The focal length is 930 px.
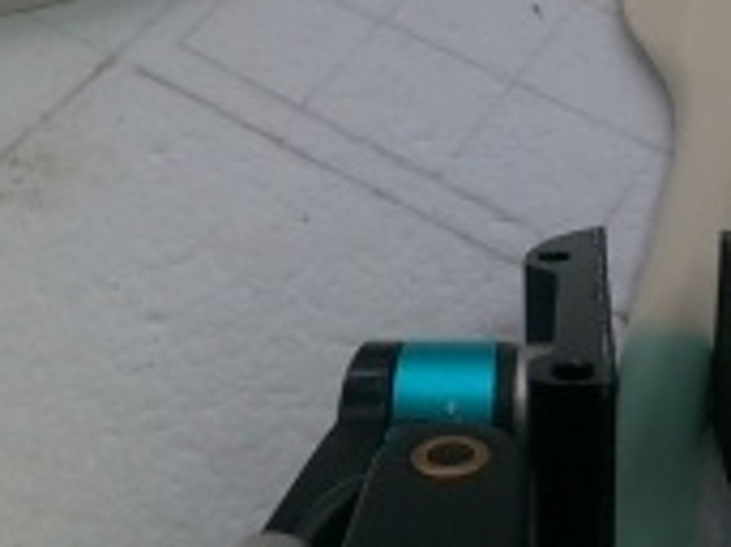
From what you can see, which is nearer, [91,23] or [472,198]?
[472,198]

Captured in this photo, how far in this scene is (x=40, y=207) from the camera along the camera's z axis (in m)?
0.13

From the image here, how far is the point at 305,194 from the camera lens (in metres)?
0.13

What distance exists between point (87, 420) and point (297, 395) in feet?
0.08

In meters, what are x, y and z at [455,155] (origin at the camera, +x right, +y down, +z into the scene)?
(0.012, -0.016, 0.126)

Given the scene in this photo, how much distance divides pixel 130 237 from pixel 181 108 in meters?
0.02

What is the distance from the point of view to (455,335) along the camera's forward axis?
0.367 ft

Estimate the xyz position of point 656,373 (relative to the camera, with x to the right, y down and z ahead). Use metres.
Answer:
(0.030, 0.010, 0.092)

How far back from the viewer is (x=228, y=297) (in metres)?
0.12

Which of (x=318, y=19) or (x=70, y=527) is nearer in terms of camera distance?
(x=70, y=527)

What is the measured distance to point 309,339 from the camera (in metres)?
0.12

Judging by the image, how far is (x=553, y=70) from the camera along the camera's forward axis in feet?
0.43

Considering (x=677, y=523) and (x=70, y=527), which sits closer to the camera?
(x=677, y=523)

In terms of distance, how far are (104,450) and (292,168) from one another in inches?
1.68

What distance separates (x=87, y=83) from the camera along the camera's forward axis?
0.473 feet

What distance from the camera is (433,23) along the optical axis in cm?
14.0

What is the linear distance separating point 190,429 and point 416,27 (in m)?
0.07

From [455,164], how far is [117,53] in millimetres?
55

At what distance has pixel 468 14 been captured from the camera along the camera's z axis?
140 millimetres

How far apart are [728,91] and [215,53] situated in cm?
7.5

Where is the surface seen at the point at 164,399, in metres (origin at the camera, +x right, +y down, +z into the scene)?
(-0.022, 0.015, 0.114)

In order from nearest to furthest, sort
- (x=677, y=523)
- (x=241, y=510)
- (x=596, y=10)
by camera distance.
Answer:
(x=677, y=523)
(x=241, y=510)
(x=596, y=10)

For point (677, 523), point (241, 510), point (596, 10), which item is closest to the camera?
point (677, 523)
